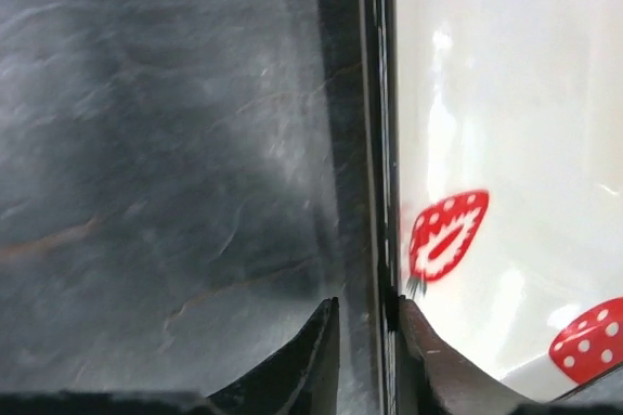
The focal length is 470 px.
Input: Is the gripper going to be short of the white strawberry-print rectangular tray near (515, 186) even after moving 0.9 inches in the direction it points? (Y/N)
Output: Y
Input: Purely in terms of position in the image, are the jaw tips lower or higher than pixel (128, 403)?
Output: higher
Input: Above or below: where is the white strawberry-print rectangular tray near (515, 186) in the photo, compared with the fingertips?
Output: above
